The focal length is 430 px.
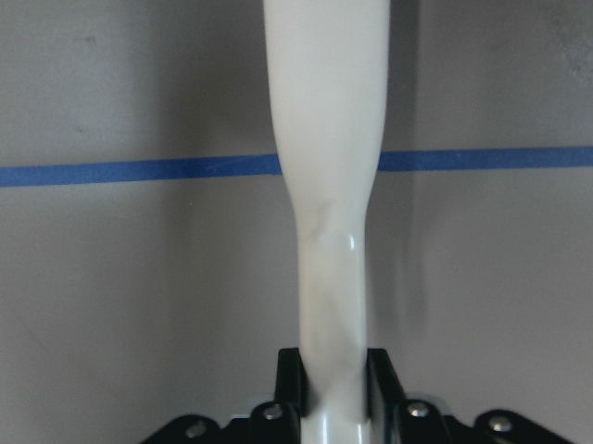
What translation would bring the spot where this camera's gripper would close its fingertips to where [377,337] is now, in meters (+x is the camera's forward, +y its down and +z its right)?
(0.082, 0.007, 0.032)

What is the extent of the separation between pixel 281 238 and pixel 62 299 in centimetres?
12.6

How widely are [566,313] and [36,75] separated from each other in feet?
0.960

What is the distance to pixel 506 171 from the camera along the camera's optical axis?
8.15 inches

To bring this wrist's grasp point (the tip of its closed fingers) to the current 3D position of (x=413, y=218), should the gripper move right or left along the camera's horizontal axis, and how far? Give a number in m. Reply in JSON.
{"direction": "right", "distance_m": 0.045}

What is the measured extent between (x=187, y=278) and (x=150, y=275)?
0.020 m

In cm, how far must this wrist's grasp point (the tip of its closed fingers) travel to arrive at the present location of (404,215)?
9.2

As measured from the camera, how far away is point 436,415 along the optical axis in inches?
4.35

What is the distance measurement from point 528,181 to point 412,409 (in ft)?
0.471

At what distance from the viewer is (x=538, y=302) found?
0.765 ft

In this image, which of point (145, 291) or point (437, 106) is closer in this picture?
point (437, 106)

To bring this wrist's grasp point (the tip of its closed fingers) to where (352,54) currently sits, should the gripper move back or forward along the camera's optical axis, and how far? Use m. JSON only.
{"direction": "back", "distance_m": 0.023}

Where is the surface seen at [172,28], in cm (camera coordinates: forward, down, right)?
(18.6, -8.5, -5.5)

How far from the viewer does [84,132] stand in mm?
202

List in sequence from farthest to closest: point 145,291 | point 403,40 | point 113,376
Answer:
point 113,376 > point 145,291 > point 403,40

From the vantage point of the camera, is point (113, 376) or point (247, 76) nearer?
point (247, 76)

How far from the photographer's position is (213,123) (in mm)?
200

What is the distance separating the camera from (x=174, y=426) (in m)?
0.105

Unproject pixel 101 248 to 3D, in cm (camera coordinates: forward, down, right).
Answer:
(22.4, 1.3, -10.3)

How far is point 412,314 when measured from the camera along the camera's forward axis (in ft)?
0.776

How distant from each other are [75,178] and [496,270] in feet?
0.719

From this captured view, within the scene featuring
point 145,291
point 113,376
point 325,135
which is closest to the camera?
point 325,135

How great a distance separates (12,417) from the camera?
0.874 ft

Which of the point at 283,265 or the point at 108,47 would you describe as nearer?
the point at 108,47

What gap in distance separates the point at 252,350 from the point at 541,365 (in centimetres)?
16.7

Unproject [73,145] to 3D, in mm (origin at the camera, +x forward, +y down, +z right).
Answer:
(205, -37, -107)

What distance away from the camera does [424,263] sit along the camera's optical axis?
0.739 feet
